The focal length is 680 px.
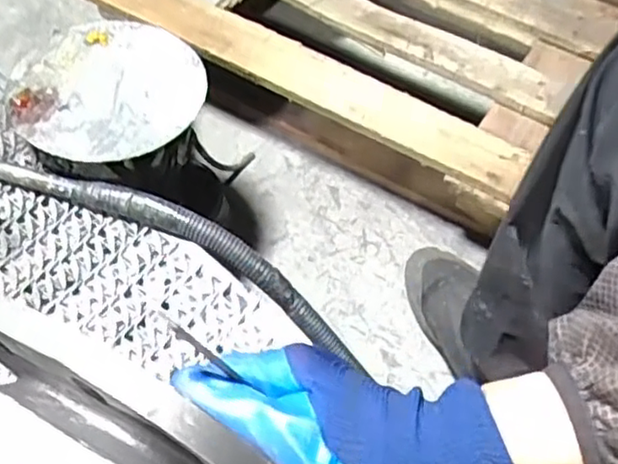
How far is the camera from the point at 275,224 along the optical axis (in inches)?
32.18

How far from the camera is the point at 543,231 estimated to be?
484 millimetres

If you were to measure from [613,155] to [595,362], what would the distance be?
0.129m

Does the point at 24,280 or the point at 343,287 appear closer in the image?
the point at 24,280

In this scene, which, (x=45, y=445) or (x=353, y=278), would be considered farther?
(x=353, y=278)

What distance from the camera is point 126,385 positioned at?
494 millimetres

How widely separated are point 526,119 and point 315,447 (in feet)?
1.961

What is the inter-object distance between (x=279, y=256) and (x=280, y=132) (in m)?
0.185

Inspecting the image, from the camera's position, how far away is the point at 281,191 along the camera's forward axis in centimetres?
85.0

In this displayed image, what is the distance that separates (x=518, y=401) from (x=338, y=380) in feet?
0.274

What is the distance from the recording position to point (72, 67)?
0.603 metres

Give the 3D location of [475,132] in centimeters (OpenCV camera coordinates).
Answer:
(18.4, -11.0, 73.8)

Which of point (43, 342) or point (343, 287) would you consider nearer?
point (43, 342)

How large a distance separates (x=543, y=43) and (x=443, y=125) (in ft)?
0.793

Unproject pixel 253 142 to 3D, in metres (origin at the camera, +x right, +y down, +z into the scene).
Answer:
(-0.073, -0.117, 0.887)

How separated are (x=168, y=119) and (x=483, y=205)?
355 millimetres

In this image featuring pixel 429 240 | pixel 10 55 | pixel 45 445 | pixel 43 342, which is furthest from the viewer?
pixel 10 55

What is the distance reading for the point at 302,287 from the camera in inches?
30.64

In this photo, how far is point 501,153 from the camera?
2.398ft

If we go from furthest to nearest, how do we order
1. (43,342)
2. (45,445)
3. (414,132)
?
(414,132), (43,342), (45,445)

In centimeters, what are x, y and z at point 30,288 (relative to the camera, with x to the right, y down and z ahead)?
(-21.9, 4.5, 54.1)

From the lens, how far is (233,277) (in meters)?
0.547

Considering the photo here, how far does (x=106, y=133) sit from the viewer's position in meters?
0.567
